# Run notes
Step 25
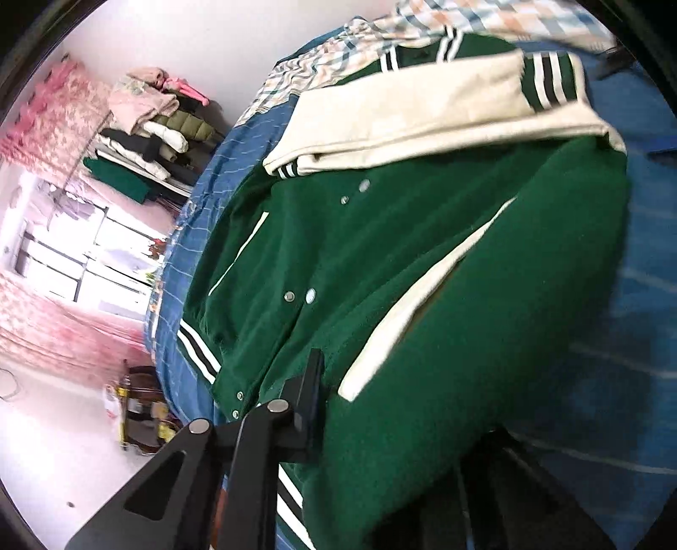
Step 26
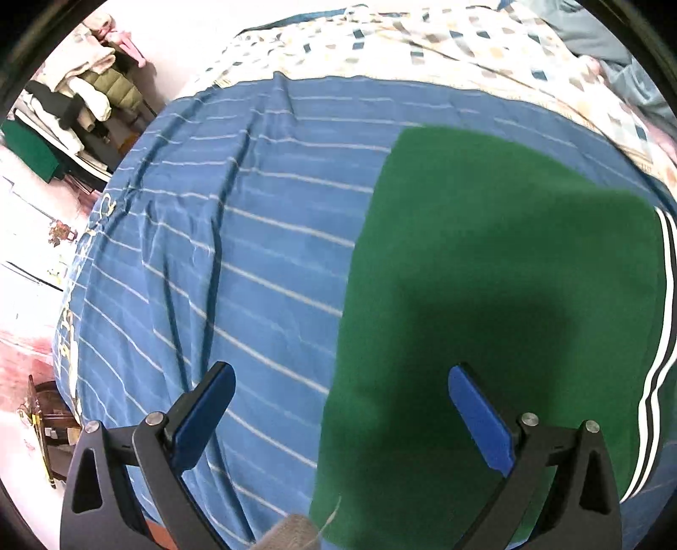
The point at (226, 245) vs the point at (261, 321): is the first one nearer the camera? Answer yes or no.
no
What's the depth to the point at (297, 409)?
0.199 m.
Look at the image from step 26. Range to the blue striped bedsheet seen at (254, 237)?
The depth is 0.268 m.
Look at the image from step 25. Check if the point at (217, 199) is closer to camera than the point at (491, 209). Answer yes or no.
no
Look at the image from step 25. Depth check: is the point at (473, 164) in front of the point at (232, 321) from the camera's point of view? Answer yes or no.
yes
